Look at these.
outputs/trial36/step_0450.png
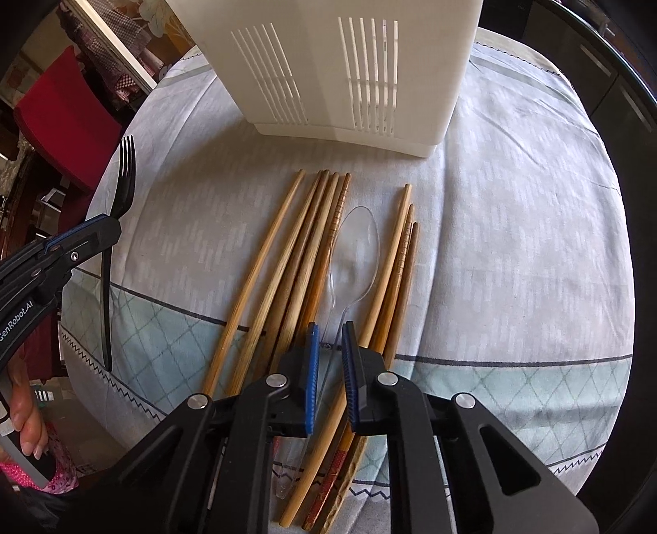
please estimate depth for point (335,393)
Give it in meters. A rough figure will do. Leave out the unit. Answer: 0.13
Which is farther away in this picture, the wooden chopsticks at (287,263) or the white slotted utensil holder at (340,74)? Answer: wooden chopsticks
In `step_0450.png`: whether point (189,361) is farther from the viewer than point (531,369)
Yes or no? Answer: Yes
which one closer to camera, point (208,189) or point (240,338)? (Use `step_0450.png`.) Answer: point (240,338)
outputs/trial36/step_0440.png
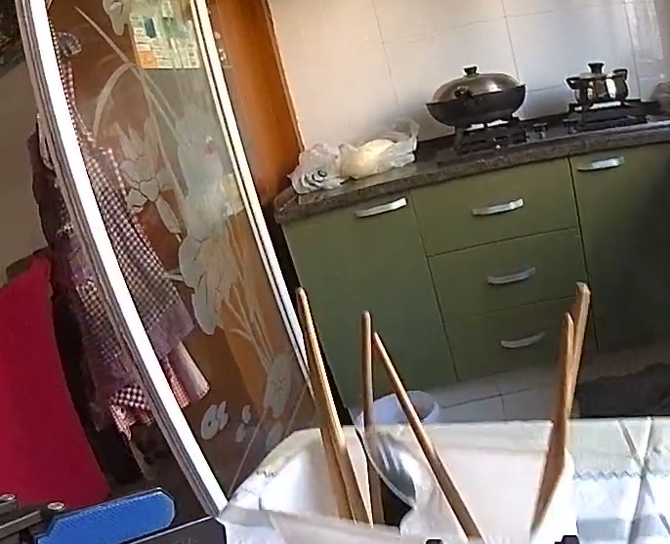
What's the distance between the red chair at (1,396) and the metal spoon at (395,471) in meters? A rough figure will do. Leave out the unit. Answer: 0.99
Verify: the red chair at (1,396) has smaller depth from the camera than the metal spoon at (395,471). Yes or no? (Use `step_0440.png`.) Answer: No
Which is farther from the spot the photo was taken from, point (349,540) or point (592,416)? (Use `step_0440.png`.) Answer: point (592,416)
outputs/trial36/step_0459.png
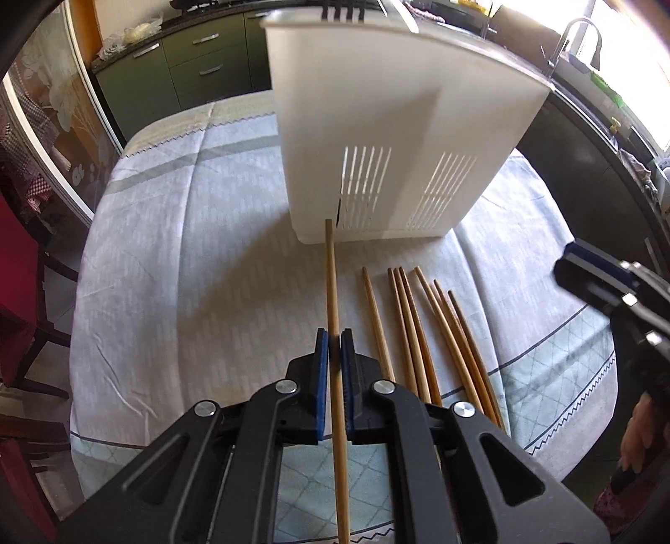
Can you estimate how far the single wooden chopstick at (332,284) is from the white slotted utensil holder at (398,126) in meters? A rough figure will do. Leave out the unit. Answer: 0.09
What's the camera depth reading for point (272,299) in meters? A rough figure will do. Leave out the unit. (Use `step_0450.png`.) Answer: 0.14
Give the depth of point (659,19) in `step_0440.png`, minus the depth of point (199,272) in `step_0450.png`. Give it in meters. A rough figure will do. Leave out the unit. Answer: 1.75
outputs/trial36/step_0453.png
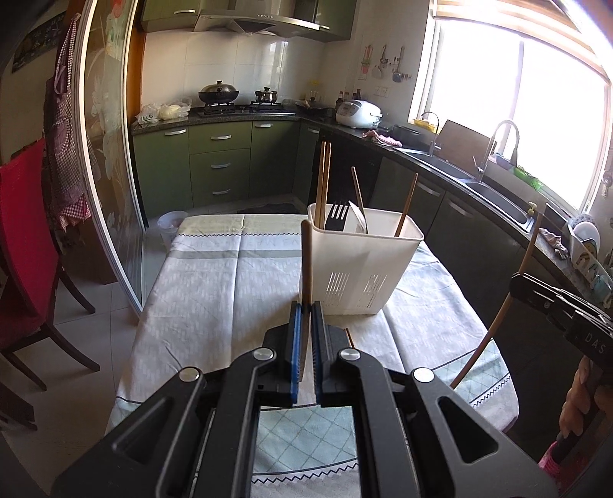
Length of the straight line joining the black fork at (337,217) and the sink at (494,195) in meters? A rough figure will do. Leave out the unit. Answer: 1.18
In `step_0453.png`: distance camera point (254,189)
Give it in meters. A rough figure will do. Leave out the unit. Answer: 1.87
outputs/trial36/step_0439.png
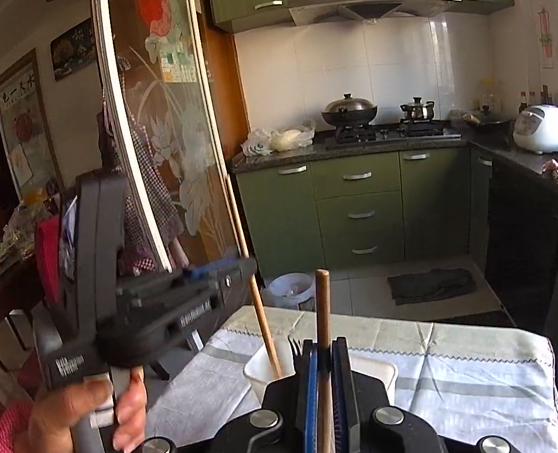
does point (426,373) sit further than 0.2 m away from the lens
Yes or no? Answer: Yes
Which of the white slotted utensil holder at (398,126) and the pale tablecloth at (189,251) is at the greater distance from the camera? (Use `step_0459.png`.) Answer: pale tablecloth
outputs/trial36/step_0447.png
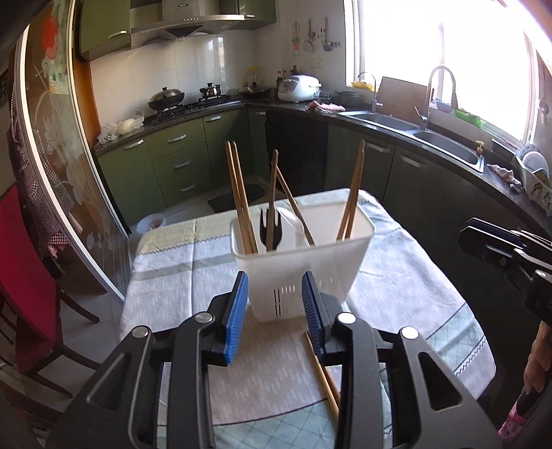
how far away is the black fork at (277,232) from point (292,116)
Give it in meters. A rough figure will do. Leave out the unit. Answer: 1.18
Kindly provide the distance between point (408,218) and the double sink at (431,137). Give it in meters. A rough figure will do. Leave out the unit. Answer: 0.51
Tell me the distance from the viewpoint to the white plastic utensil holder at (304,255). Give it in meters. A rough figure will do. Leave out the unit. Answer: 0.19
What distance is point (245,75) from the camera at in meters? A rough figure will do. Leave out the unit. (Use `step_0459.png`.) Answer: 1.17
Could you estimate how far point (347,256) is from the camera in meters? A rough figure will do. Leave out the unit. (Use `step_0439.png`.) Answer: 1.94
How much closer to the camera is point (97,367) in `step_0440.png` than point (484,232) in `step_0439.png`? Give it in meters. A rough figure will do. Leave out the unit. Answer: 0.21
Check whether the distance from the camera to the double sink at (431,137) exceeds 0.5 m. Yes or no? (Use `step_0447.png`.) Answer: Yes
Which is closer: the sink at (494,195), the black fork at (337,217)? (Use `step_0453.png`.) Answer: black fork
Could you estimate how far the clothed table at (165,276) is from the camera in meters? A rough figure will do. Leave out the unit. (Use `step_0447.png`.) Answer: 0.36
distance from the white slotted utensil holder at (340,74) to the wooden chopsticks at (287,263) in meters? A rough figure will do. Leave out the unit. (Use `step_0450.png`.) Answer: 0.11
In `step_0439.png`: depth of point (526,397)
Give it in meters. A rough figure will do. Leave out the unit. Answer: 0.33
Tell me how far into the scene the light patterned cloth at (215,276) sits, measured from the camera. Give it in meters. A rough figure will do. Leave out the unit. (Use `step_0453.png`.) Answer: 0.38
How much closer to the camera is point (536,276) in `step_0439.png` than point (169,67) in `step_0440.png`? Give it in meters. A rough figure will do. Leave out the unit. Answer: 0.37
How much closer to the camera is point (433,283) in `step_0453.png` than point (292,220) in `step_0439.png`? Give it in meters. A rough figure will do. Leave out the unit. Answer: 1.46
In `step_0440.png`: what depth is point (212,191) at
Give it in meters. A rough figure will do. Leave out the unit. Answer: 1.50
